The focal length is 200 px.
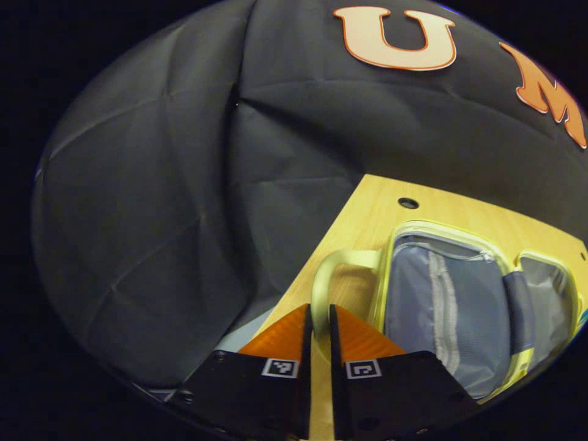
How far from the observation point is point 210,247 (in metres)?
0.619

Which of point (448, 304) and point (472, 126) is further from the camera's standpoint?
point (472, 126)

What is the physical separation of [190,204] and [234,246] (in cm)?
27.3

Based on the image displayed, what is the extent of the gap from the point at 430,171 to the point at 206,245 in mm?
739

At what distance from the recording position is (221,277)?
69.7 centimetres

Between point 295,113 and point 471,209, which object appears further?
point 295,113

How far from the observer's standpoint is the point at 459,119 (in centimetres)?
28.3

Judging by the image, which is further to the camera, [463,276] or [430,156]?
[430,156]

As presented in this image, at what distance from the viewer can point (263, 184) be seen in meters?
0.652

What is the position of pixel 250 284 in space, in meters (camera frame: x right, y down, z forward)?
(-0.211, 0.333, 0.853)

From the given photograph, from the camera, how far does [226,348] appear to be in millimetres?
775

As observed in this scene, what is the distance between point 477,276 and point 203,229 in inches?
26.49

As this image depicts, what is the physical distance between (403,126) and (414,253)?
1.256 feet

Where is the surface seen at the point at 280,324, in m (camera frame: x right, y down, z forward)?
(-0.010, 0.070, 0.102)

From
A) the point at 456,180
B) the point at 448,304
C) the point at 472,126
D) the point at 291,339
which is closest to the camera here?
the point at 291,339

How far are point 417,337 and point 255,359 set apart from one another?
0.532 ft

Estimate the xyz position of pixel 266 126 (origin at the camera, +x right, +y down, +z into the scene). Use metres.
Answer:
(-0.098, -0.342, 0.563)

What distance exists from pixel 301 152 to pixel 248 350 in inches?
23.75

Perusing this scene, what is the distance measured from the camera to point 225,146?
0.554 meters

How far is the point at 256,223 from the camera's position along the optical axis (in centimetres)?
73.4

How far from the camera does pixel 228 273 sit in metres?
0.726

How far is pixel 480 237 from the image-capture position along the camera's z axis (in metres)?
0.192

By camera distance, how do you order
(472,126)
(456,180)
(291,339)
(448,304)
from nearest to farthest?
(291,339)
(448,304)
(472,126)
(456,180)
